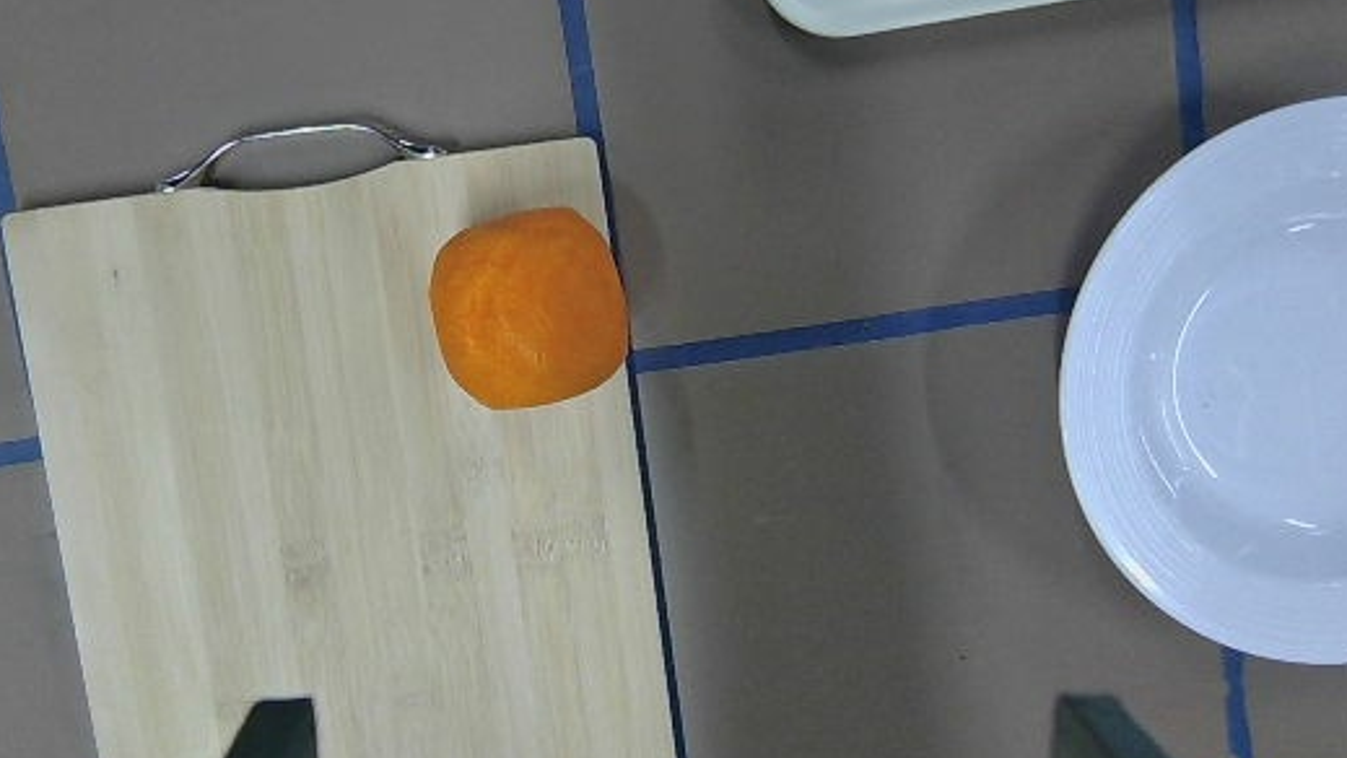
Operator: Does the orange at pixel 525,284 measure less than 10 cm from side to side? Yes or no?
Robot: Yes
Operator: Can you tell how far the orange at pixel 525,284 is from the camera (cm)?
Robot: About 41 cm
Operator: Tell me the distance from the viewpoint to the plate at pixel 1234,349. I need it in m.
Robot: About 0.49 m
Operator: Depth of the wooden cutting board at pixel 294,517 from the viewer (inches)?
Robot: About 19 in
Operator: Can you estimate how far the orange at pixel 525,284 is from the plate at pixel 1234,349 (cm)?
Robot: About 29 cm
